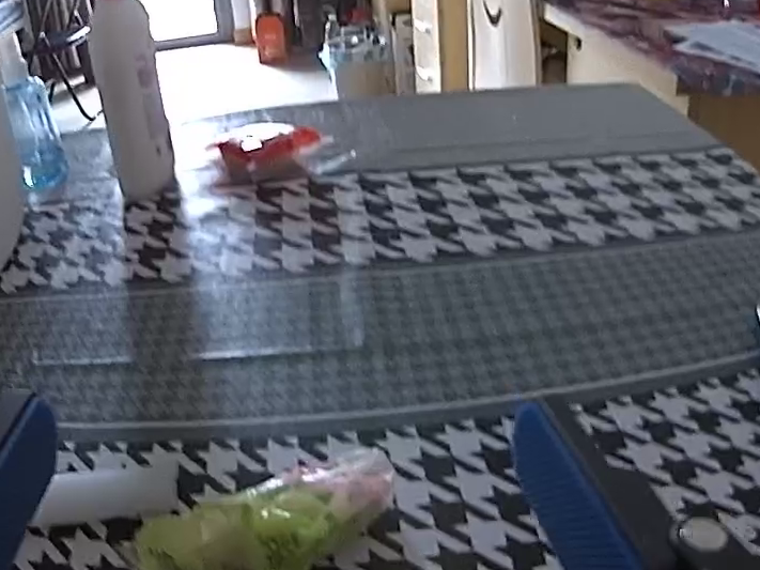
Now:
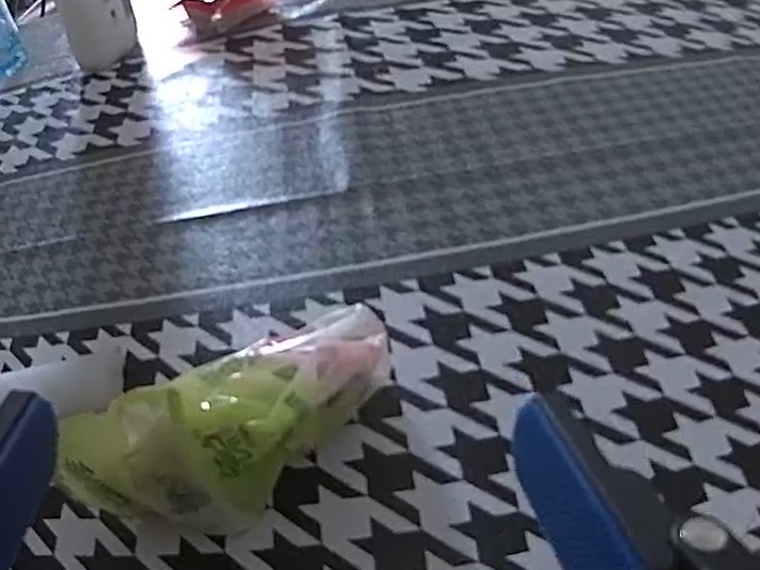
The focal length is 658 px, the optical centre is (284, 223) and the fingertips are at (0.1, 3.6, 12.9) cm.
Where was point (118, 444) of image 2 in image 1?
[193, 539]
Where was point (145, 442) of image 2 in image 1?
[216, 539]
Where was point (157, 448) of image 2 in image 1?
[225, 544]
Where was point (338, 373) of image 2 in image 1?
[361, 499]
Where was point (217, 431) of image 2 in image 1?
[274, 535]
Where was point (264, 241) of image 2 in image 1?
[293, 384]
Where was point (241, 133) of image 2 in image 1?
[272, 283]
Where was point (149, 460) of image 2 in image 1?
[218, 553]
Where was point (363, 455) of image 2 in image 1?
[370, 559]
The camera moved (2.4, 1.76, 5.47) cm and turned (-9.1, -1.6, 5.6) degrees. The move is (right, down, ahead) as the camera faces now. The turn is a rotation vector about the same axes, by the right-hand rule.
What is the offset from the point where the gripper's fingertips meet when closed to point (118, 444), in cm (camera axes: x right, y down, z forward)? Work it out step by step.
In image 1: (193, 539)
Lens distortion: significant, but it mostly cancels in the depth
Corrected for the turn = (193, 539) rotated by (9.1, 1.6, -5.6) degrees = (241, 424)
Disparity in x = 241 − 118 = 123 px
Pixels from centre = 241 − 284 = -43 px
Depth = (focal length × move right − pixels from centre × move ahead) ÷ disparity = (658 × 2.4 − (-43) × 5.47) ÷ 123 = (1579.2 − (-235.21)) ÷ 123 = 1814.41 ÷ 123 = 14.8 cm
Right of the camera ≈ -4.0 cm
Down from the camera ≈ 5.3 cm
Offset = (right, down, depth) − fingertips = (-4.0, 5.3, 14.8) − (0.1, 3.6, 12.9) = (-4.1, 1.7, 1.9) cm
If I closed now, would that point be between the fingertips? no
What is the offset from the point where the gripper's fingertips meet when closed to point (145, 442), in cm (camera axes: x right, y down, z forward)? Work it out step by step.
In image 1: (216, 539)
Lens distortion: significant, but it mostly cancels in the depth
Corrected for the turn = (216, 539) rotated by (9.1, 1.6, -5.6) degrees = (262, 422)
Disparity in x = 262 − 145 = 117 px
Pixels from centre = 262 − 284 = -22 px
Depth = (focal length × move right − pixels from centre × move ahead) ÷ disparity = (658 × 2.4 − (-22) × 5.47) ÷ 117 = (1579.2 − (-120.34)) ÷ 117 = 1699.54 ÷ 117 = 14.5 cm
Right of the camera ≈ -3.2 cm
Down from the camera ≈ 5.1 cm
Offset = (right, down, depth) − fingertips = (-3.2, 5.1, 14.5) − (0.1, 3.6, 12.9) = (-3.3, 1.5, 1.6) cm
If I closed now, would that point be between the fingertips? no
